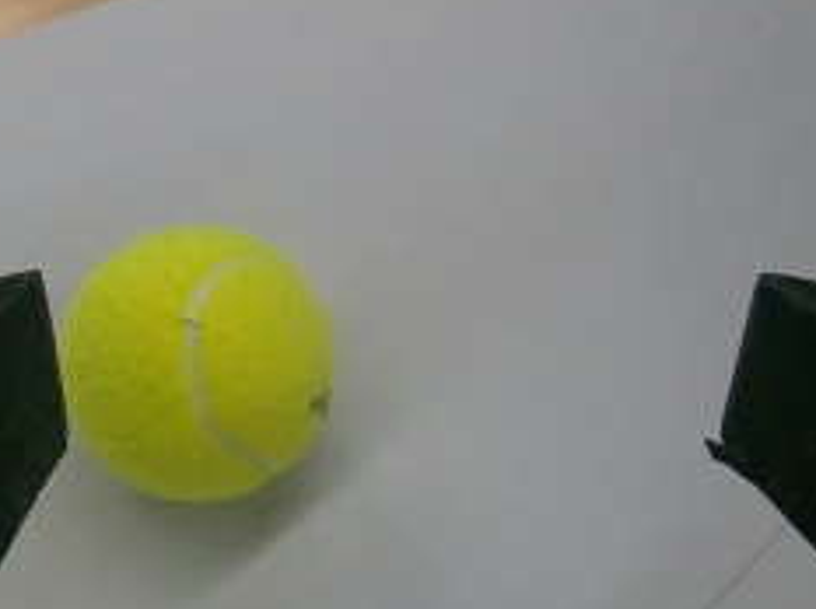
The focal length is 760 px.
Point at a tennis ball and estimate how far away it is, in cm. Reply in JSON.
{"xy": [194, 344], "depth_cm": 15.7}
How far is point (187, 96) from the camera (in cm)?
27.0
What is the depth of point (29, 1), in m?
0.316
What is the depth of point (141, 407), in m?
0.158
